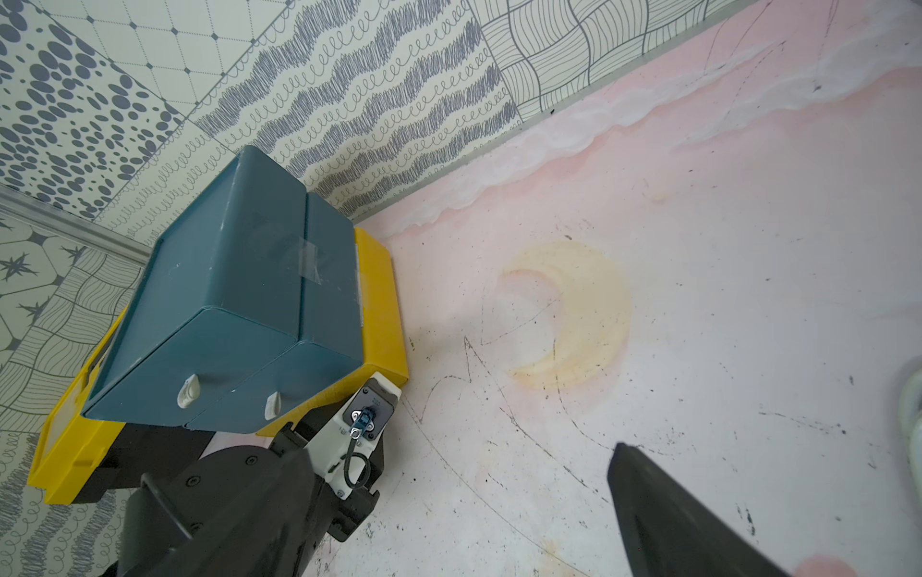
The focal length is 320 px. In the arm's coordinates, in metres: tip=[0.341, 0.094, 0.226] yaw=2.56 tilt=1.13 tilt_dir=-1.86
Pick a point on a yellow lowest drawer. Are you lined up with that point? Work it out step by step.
Yellow lowest drawer: at (382, 300)
Going straight down, the gripper lands at: (603, 495)
Offset right in the image ≈ -0.213 m
Offset up in the image ≈ 0.200 m
Image right, in the arm's axes = (cos(yaw), sin(yaw)) = (cos(2.56), sin(2.56)) = (-0.836, 0.549)
Image up, in the arm's axes = (-sin(yaw), cos(yaw)) = (-0.549, -0.836)
Move = offset right · image right + offset up · image up = -0.213 · (-0.836, 0.549) + 0.200 · (-0.549, -0.836) = (0.068, -0.284) m
New position = tip + move = (0.341, 0.094) + (0.068, -0.284) = (0.409, -0.190) m
Distance to move = √(0.068² + (-0.284)²) = 0.292 m
Lined up (within 0.02 m)? 0.292 ≥ 0.02, so no
